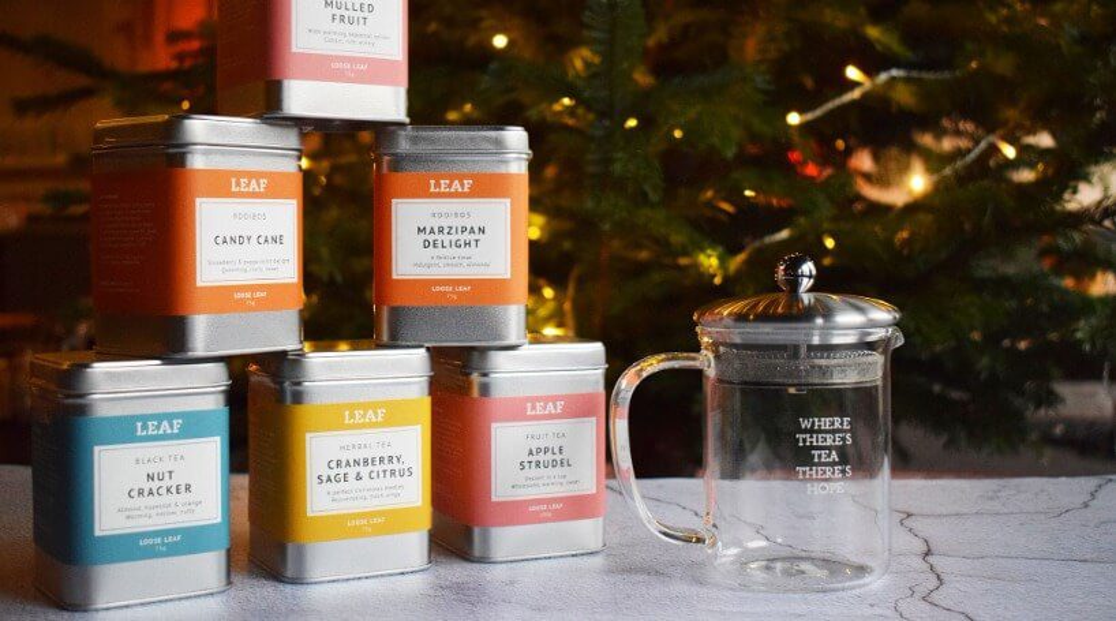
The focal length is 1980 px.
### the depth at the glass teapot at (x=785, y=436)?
The depth of the glass teapot at (x=785, y=436) is 84.2 centimetres.

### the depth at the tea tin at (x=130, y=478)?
The depth of the tea tin at (x=130, y=478) is 82.5 centimetres.

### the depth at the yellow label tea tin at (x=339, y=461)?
The depth of the yellow label tea tin at (x=339, y=461) is 85.9 centimetres.

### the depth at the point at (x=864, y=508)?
The depth of the point at (x=864, y=508) is 84.9 centimetres.

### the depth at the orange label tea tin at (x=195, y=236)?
The depth of the orange label tea tin at (x=195, y=236) is 85.2 centimetres.

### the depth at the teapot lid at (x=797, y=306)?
The depth of the teapot lid at (x=797, y=306) is 83.3 centimetres.

